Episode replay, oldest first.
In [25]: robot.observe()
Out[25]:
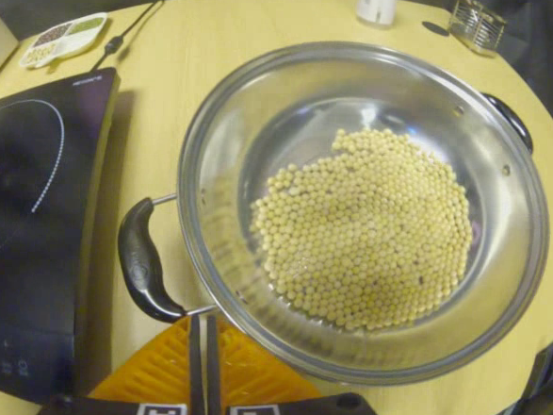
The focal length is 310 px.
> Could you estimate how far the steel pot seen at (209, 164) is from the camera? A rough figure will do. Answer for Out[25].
19 cm
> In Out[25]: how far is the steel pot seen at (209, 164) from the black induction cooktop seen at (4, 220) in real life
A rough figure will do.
17 cm
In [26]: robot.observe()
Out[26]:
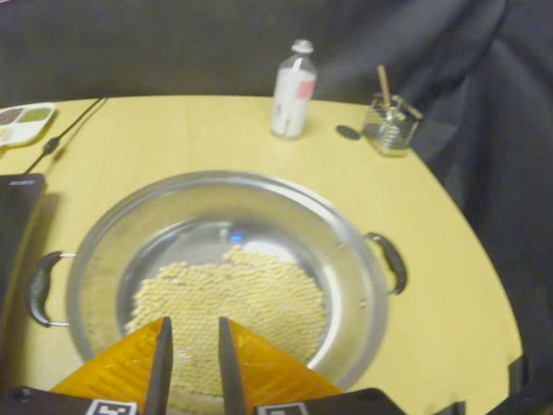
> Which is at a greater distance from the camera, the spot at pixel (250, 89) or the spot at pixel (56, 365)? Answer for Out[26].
the spot at pixel (250, 89)
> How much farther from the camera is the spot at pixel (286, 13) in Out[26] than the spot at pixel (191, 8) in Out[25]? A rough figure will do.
7 cm
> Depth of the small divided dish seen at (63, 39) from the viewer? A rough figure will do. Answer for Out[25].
33 cm
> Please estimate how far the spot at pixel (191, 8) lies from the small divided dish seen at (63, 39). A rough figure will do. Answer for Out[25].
23 cm
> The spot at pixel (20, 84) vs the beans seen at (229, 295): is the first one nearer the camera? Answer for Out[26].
no
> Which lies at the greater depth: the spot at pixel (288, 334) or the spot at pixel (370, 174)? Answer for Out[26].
the spot at pixel (370, 174)
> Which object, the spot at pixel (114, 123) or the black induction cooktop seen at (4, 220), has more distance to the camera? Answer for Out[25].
the spot at pixel (114, 123)
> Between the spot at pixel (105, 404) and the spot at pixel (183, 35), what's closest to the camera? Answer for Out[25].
the spot at pixel (105, 404)
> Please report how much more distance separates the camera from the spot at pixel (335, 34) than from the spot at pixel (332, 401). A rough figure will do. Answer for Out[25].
29 cm
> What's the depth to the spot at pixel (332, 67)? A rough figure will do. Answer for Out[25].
23 cm
